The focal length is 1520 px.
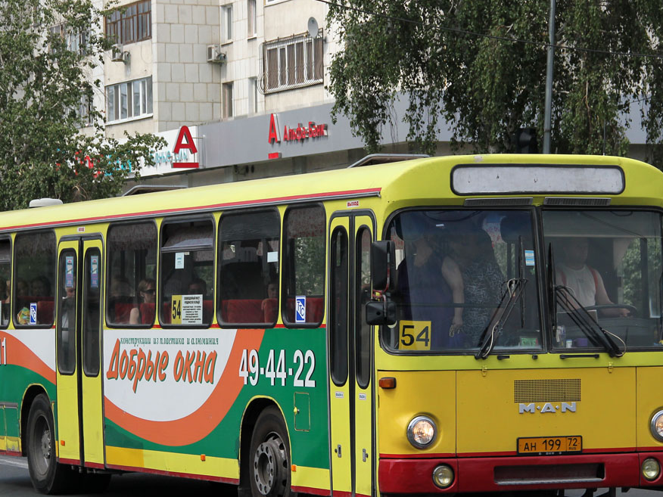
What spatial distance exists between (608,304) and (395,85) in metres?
21.7

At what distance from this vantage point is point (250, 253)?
1212cm

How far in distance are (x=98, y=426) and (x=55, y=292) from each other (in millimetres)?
1646

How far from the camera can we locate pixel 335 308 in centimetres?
1096

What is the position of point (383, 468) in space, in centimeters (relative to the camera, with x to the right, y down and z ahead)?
(35, 148, 1016)

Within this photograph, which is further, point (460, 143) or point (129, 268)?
point (460, 143)

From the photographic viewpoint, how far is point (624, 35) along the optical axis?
30.0 metres

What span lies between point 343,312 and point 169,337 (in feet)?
9.42

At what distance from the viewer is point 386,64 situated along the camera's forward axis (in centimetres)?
3151

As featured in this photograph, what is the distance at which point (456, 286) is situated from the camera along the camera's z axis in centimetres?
1029

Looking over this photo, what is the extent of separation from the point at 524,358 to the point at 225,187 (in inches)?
138

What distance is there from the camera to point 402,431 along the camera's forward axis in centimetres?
1012

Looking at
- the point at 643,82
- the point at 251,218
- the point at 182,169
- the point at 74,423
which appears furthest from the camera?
the point at 182,169

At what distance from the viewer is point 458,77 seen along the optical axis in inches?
1266

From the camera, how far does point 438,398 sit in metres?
10.2

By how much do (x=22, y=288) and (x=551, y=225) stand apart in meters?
7.24

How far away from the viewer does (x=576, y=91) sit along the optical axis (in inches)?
1164

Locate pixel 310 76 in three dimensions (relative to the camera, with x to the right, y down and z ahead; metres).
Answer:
(-0.63, -5.22, 45.91)

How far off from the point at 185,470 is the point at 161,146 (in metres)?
31.4

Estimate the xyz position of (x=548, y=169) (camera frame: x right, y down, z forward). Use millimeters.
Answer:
(1531, -556, 10703)

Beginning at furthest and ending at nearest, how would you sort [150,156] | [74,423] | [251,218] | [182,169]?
[182,169] → [150,156] → [74,423] → [251,218]

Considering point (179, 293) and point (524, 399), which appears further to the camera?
point (179, 293)

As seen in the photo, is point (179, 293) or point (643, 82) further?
point (643, 82)
